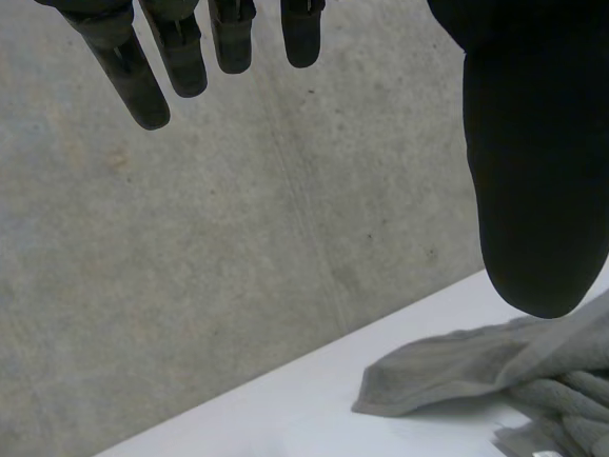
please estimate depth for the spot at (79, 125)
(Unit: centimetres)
59.9 cm

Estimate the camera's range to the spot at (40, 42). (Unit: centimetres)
57.8 cm

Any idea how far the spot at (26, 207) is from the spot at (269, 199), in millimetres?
347 mm

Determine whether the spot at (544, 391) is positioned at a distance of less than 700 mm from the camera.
yes

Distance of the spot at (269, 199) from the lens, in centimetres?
68.6 cm

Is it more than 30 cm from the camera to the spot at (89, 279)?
yes

